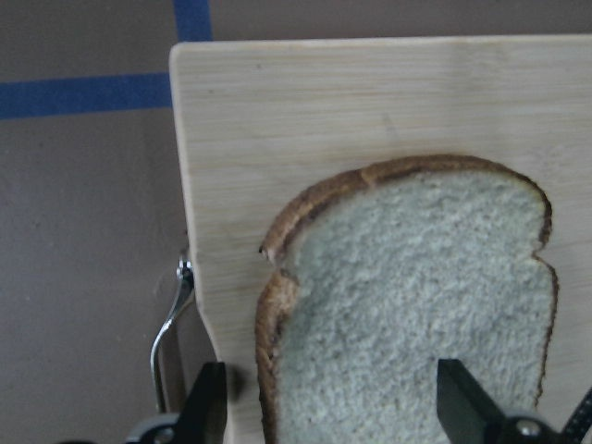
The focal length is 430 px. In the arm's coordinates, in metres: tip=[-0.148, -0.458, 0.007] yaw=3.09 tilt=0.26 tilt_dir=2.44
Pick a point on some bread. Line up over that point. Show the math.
Bread: at (408, 264)
Going straight down, the gripper lands at: (330, 379)
Gap right in the picture ≈ 0.020 m
Gap up in the picture ≈ 0.050 m
Picture right, in the arm's axes = (cos(yaw), sin(yaw)) = (cos(3.09), sin(3.09)) = (-0.999, 0.052)
Picture up, in the arm's axes = (-sin(yaw), cos(yaw)) = (-0.052, -0.999)
Move = gap right · picture right + gap up · picture up = 0.020 · (-0.999, 0.052) + 0.050 · (-0.052, -0.999) = (-0.023, -0.049) m
Target = tip + move = (-0.148, -0.458) + (-0.023, -0.049) = (-0.171, -0.507) m
Length of the move = √((-0.023)² + (-0.049)²) = 0.054 m
Lined up before moving (within 0.02 m)? 0.054 ≥ 0.02, so no
